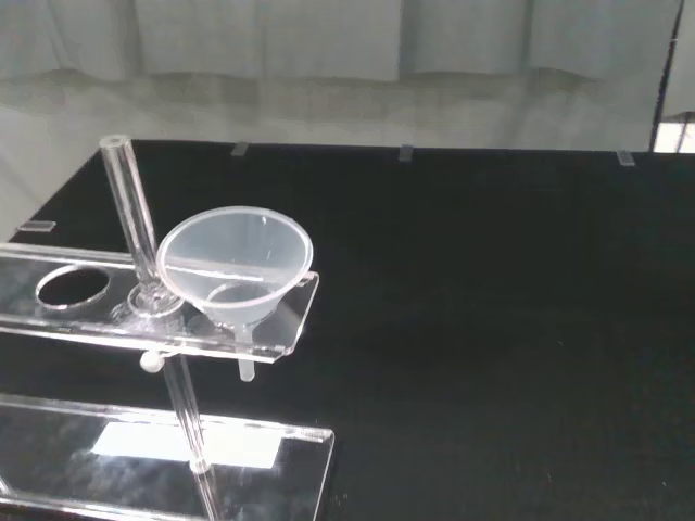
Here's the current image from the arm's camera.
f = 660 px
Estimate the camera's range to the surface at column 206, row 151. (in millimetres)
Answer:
979 mm.
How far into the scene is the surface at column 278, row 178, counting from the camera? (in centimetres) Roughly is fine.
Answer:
91 cm.
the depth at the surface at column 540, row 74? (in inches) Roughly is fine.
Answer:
39 in.
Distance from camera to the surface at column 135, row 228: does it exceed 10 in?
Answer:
Yes.
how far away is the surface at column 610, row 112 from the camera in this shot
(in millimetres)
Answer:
1006 mm.
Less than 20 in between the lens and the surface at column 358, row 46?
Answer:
No.
